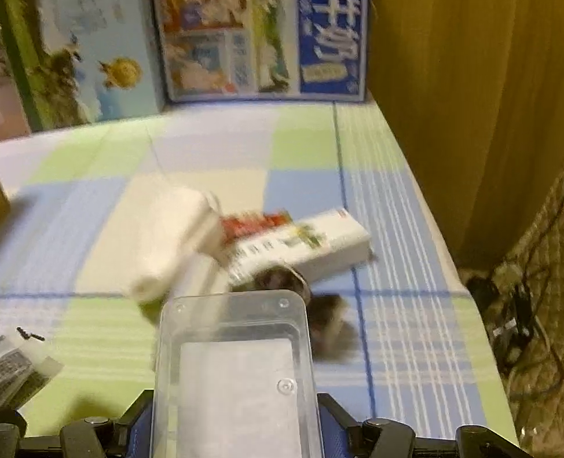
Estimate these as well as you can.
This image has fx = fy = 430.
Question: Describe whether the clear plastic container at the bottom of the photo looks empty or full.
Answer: Apparently empty

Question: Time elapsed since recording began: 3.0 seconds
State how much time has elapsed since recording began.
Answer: 3.0 seconds have elapsed since recording began.

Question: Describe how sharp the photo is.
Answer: The photo is somewhat blurry, with soft edges on many of the objects.

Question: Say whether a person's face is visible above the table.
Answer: No, there is no person's face above the table.

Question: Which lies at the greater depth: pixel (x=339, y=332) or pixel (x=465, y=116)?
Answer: pixel (x=465, y=116)

